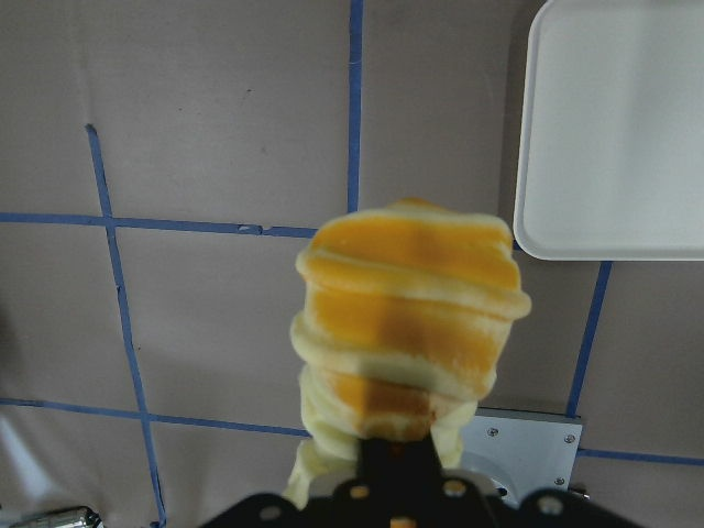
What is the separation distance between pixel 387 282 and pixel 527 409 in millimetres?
461

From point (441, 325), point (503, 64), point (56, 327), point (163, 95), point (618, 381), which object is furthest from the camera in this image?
point (56, 327)

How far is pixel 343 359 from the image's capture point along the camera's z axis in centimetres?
14.5

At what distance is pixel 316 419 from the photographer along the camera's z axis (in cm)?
15.4

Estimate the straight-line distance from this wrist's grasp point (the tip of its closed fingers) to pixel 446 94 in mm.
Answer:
341

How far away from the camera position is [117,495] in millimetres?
669

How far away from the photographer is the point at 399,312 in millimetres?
146

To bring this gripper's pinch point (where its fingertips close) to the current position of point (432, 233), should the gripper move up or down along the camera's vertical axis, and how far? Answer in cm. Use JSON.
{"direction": "up", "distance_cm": 6.8}

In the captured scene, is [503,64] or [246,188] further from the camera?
[246,188]

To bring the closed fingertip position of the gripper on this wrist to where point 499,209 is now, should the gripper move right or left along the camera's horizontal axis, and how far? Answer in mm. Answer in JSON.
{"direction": "right", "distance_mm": 118}

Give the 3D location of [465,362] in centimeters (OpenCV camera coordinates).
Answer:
(3.2, 3.0, 15.0)

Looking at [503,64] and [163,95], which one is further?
[163,95]

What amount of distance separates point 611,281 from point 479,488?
1.379 ft

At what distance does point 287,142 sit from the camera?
1.506ft

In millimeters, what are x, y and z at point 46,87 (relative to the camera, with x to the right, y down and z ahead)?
(-285, -158, 462)

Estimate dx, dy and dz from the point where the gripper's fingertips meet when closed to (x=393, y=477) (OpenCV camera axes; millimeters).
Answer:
(-3, -8, -38)

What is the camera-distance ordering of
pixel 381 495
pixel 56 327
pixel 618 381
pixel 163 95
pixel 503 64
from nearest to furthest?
1. pixel 381 495
2. pixel 503 64
3. pixel 163 95
4. pixel 618 381
5. pixel 56 327

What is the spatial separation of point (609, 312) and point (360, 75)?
0.324 meters

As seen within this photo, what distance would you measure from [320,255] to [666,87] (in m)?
0.387

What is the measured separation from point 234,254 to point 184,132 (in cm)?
12.5

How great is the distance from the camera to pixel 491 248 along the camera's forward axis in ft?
0.510

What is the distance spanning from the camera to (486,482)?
0.128m

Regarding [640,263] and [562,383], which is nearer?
[640,263]

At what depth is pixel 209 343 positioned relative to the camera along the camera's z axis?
0.556m

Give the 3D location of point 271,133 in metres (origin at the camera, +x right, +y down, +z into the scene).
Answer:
(-0.079, -0.114, 0.457)

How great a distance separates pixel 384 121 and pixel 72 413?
1.691 ft

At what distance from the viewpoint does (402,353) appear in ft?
0.474
